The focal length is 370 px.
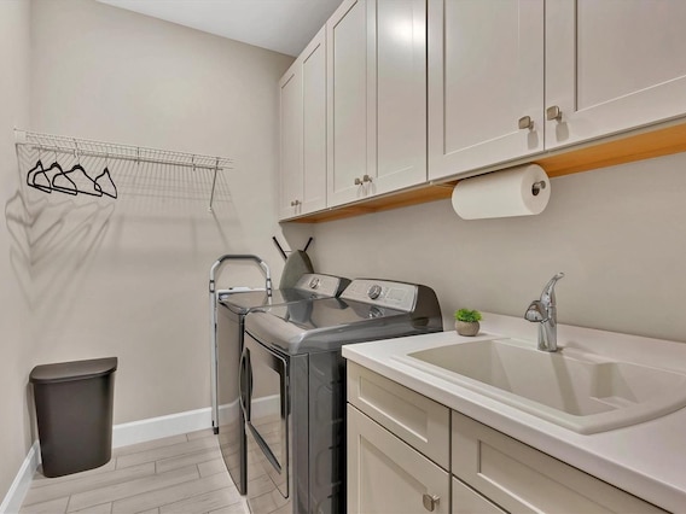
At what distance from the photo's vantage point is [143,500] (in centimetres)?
186

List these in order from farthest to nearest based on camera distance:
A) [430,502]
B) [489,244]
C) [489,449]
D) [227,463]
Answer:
[227,463] > [489,244] > [430,502] > [489,449]

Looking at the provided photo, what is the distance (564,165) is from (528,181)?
0.46ft

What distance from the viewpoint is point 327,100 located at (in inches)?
80.8

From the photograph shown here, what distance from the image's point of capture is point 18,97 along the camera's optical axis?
197 centimetres

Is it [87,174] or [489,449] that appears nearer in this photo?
[489,449]

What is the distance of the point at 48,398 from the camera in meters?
2.02

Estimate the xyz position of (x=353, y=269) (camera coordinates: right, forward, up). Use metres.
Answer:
(0.07, 2.38, -0.08)

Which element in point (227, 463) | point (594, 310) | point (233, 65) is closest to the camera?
point (594, 310)

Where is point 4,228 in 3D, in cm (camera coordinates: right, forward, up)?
(-160, 177, 13)

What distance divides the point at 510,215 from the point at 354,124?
94 centimetres

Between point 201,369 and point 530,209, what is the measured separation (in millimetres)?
2393

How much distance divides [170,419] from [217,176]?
1.72 meters

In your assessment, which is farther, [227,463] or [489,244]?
[227,463]

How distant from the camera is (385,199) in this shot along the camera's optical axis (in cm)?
179

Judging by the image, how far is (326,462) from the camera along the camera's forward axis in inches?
51.9

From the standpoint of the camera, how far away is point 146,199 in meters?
2.50

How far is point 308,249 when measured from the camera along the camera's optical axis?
2968mm

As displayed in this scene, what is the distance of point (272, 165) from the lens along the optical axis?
2900 mm

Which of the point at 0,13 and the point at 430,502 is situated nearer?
the point at 430,502

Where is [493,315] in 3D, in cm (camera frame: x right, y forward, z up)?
(59, 143, -23)

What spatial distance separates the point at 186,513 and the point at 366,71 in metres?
2.24

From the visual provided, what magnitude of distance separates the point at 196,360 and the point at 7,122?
5.64 ft
